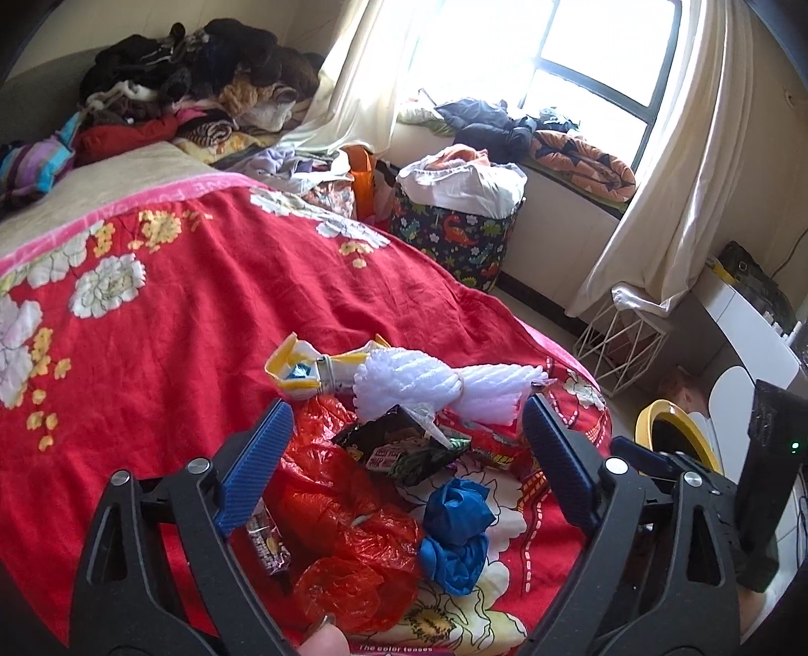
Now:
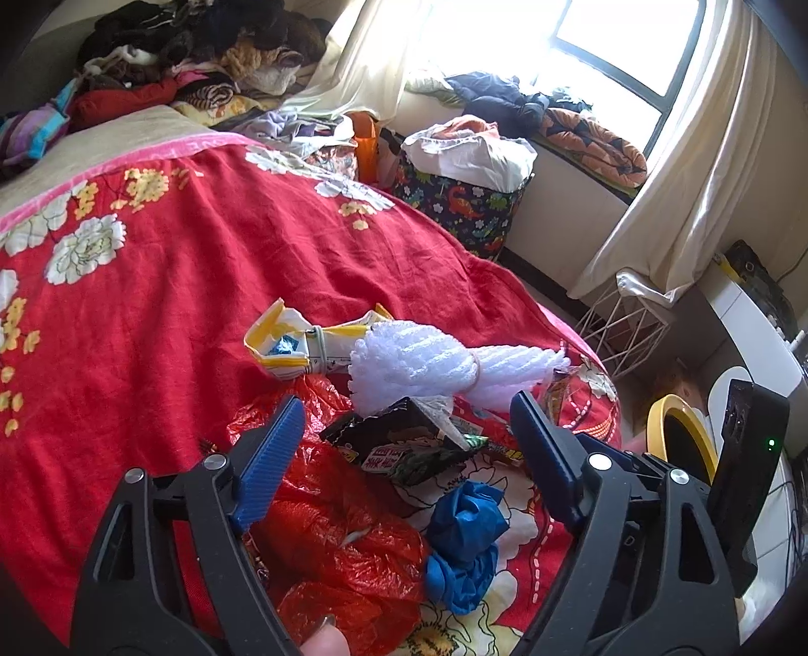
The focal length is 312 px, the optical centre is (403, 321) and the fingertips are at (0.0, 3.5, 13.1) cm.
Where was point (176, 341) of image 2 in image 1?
[204, 369]
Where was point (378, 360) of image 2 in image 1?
[376, 379]
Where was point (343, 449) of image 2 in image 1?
[351, 449]
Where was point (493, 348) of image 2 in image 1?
[476, 367]
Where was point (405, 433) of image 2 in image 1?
[398, 434]
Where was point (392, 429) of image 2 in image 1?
[388, 430]
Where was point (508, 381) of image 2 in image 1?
[490, 395]
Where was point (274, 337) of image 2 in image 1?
[290, 365]
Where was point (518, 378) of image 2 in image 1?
[498, 391]
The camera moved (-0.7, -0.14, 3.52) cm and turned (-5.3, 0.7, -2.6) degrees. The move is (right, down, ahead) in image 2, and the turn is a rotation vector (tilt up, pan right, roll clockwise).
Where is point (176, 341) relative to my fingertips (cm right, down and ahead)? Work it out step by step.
Match in image 1: (204, 369)
Lens distortion: too large to triangulate
Estimated depth ~ 15.2 cm
Right of the camera ~ -13.8 cm
Down from the camera ~ 1.2 cm
Offset = (right, down, depth) - fingertips = (-13.8, 1.2, 15.2) - (0.0, 3.5, 13.1) = (-13.8, -2.3, 2.1) cm
Is that point where the fingertips would close? no
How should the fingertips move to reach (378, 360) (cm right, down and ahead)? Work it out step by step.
Match in image 1: (376, 379)
Lens distortion: too large to triangulate
Estimated depth ~ 13.4 cm
Right of the camera = (x - centre x) * depth / focal length = (378 - 403) * 13.4 / 312 = -1.1 cm
Down from the camera = (y - centre y) * depth / focal length = (360 - 321) * 13.4 / 312 = 1.7 cm
Offset = (right, down, depth) - fingertips = (-1.1, 1.7, 13.4) - (0.0, 3.5, 13.1) = (-1.1, -1.8, 0.3) cm
Is that point where the fingertips would close? maybe
